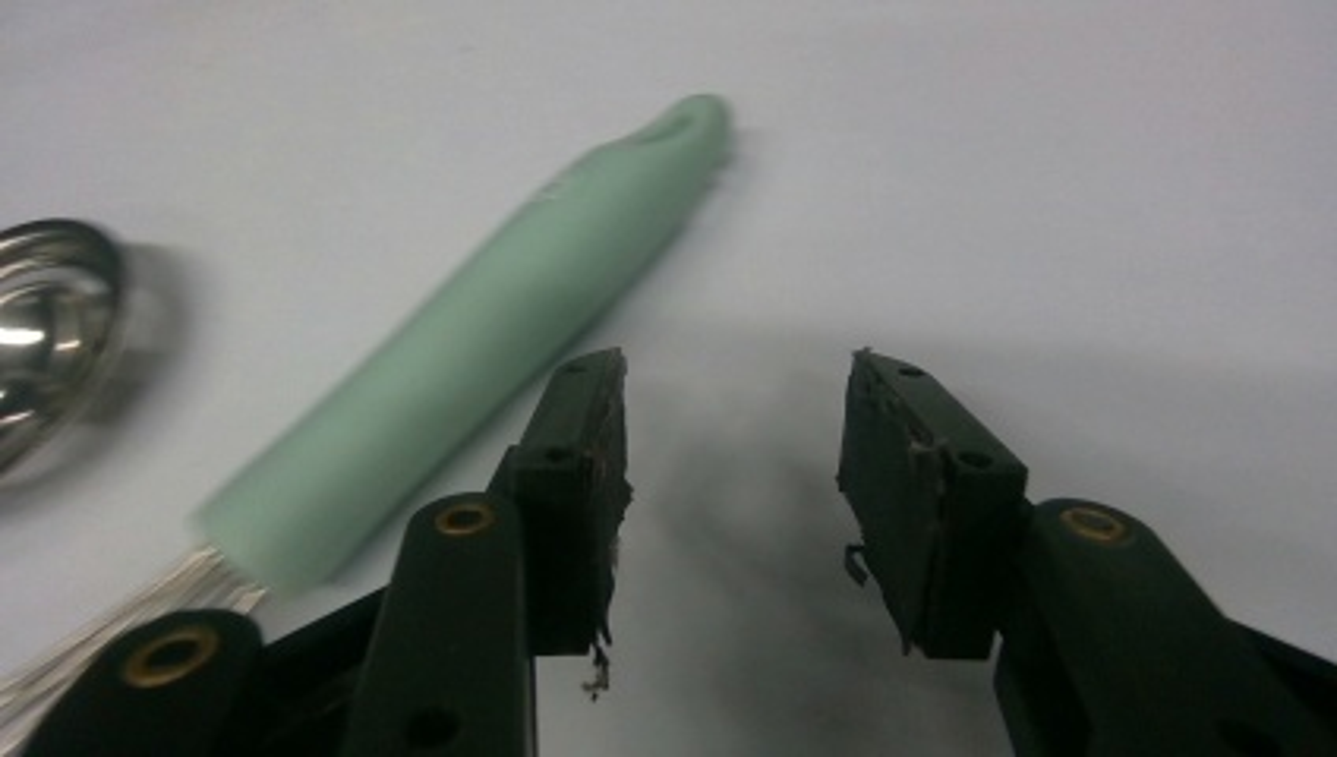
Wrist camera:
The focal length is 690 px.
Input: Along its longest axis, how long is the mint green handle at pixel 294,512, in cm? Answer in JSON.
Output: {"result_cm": 13.7}
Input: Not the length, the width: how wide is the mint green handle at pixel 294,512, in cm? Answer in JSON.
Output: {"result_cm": 2.4}
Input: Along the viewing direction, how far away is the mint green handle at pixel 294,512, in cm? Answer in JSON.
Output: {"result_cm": 12.5}
